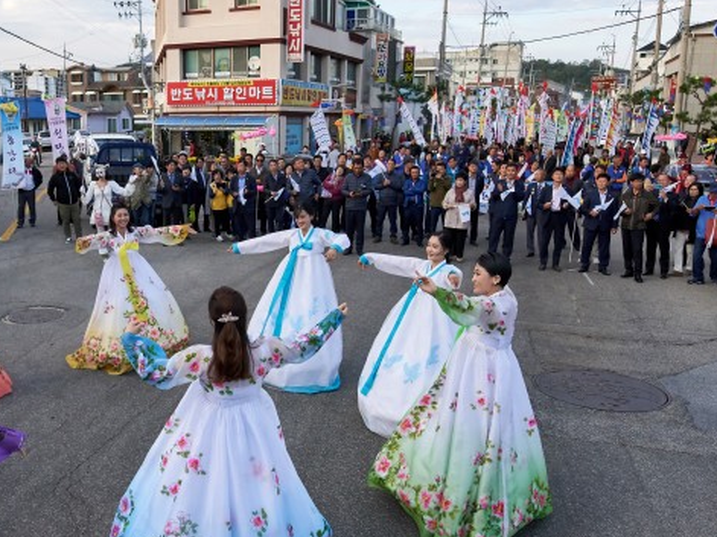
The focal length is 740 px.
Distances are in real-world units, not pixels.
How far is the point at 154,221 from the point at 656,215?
32.3 ft

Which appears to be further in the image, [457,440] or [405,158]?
[405,158]

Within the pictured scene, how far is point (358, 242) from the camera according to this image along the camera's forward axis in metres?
15.1

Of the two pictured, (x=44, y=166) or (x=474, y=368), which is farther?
(x=44, y=166)

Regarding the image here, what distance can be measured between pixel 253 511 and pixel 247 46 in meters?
30.8

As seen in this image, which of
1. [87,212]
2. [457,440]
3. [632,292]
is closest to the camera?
[457,440]

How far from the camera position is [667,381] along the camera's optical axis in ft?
27.2

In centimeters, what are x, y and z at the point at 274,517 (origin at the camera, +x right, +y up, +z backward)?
(-46, -132, -387)

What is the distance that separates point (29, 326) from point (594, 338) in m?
7.15

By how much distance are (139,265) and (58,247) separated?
785 cm

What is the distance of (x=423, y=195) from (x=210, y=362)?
487 inches

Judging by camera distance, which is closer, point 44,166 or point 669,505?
point 669,505

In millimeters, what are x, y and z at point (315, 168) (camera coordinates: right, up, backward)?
(-1074, 2315, -17144)

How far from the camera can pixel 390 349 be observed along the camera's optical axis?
21.7 feet

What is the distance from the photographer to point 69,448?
570cm

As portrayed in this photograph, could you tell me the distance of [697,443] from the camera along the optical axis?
6745mm

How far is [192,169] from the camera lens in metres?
17.1

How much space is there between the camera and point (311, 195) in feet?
51.0

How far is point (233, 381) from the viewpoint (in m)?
3.72

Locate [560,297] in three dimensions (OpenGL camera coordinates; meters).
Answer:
(2.92, -0.44, -11.94)

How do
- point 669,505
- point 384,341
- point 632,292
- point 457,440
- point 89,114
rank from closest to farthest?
point 457,440
point 669,505
point 384,341
point 632,292
point 89,114

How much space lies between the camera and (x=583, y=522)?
5.26m

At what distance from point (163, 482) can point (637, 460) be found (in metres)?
4.09
